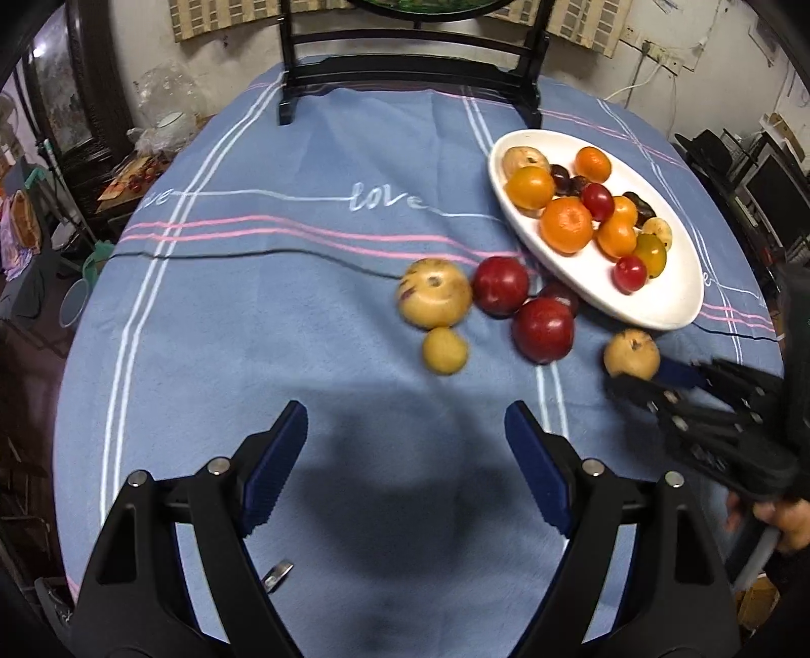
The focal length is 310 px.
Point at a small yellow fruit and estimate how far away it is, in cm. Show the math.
Pixel: (445, 350)
Endpoints: (445, 327), (445, 375)
Size in the image = 375 − 327 = 48 px
Physical size ≈ 2.7 cm
Distance = focal length × physical size ÷ size in the image = 310 × 2.7 ÷ 48 = 17.4 cm
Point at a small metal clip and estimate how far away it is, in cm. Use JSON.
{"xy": [278, 574], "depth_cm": 12.0}
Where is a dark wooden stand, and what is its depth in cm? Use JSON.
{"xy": [410, 76], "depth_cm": 33.5}
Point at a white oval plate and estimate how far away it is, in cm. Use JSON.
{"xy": [658, 298], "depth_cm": 21.7}
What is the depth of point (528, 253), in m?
0.226
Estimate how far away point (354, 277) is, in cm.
20.4
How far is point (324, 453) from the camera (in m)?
0.156
